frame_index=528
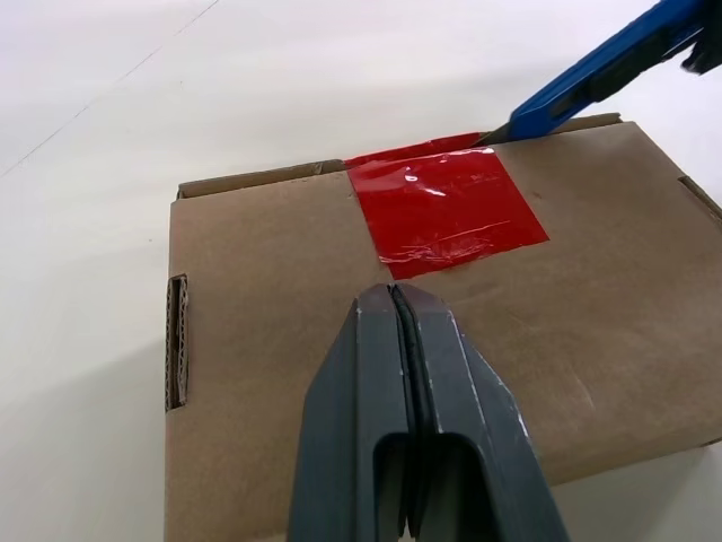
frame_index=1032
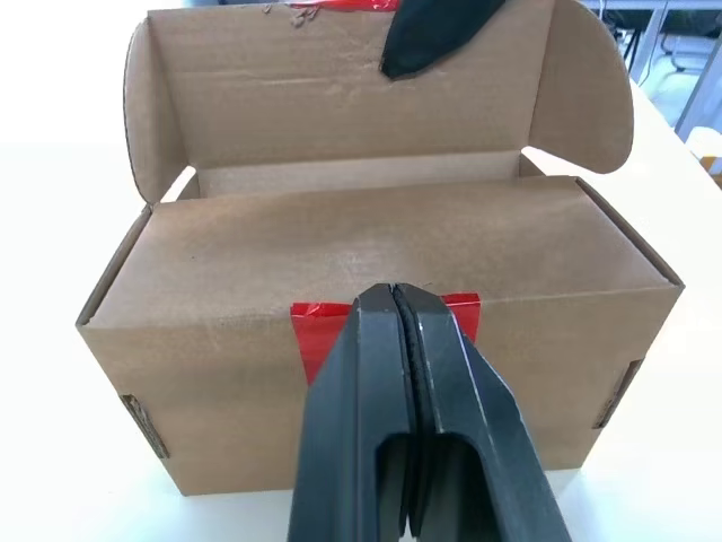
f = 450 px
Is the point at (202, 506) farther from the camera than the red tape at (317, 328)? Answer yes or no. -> Yes
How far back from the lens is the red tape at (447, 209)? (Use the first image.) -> 12.4 centimeters
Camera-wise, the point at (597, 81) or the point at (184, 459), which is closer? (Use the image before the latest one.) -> The point at (184, 459)
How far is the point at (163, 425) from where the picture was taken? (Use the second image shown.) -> 13.9 centimeters
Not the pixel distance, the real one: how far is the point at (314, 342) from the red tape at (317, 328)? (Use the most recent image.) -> 0.6 centimeters
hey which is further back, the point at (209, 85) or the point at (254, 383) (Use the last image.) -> The point at (209, 85)
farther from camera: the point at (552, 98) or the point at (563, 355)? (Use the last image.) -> The point at (552, 98)
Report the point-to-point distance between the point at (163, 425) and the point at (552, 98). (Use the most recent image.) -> 19.8 centimeters
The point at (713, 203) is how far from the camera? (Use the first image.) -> 12.6 centimeters
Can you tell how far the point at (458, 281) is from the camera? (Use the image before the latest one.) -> 11.0 centimeters
